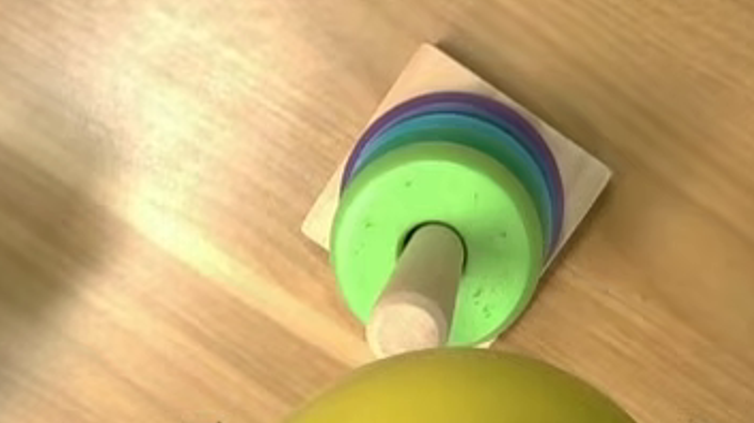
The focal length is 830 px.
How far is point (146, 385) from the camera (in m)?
0.337
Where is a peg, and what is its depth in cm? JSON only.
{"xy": [423, 287], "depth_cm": 14.8}
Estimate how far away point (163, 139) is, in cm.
32.5
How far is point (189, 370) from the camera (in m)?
0.335
